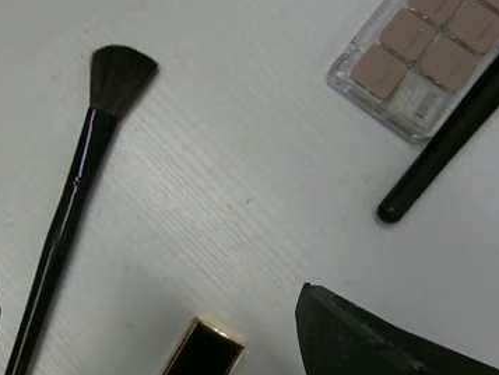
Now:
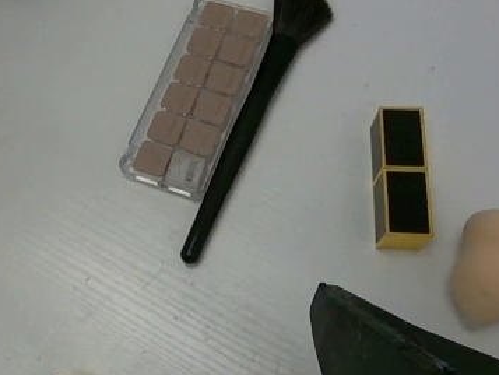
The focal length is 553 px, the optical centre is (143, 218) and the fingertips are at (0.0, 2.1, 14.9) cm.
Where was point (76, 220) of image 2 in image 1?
[250, 121]
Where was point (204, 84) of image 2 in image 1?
out of view
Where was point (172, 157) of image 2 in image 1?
[405, 79]
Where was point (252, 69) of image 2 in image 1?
out of view
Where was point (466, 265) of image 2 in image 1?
out of view
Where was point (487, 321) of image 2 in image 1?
out of view
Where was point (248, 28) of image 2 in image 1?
out of view
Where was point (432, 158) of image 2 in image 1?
out of view
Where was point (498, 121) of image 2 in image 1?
out of view
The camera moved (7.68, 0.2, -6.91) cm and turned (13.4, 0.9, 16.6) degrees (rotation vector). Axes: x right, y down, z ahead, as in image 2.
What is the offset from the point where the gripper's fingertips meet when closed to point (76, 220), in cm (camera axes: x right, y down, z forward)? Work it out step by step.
In image 1: (250, 121)
Lens distortion: small
With the camera's turn undone = (250, 121) rotated by (-13.4, -0.9, -16.6) degrees = (226, 225)
Parallax in x = 226 - 76 = 150 px
Pixels from centre = 226 - 143 = 83 px
Depth = (focal length · move right - pixels from centre · move ahead) / parallax = (553 · 7.68 - 83 · (-6.91)) / 150 = (4247.04 - (-573.53)) / 150 = 4820.57 / 150 = 32.1 cm
Right of the camera = (x - centre x) · depth / focal length = (76 - 143) · 32.1 / 553 = -3.9 cm
Down from the camera = (y - centre y) · depth / focal length = (220 - 218) · 32.1 / 553 = 0.1 cm
From the fingertips = (right, down, depth) - fingertips = (-3.9, 0.1, 32.1) - (0.0, 2.1, 14.9) = (-3.9, -2.0, 17.2) cm
Between the fingers? no
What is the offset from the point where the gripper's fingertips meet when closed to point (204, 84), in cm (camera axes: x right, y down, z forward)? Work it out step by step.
In image 1: out of view, so can't triangulate
Depth ≈ 32.9 cm
Right of the camera = (x - centre x) · depth / focal length = (204 - 143) · 32.9 / 553 = 3.6 cm
Down from the camera = (y - centre y) · depth / focal length = (84 - 218) · 32.9 / 553 = -8.0 cm
From the fingertips = (right, down, depth) - fingertips = (3.6, -8.0, 32.9) - (0.0, 2.1, 14.9) = (3.6, -10.1, 18.0) cm
Between the fingers? no
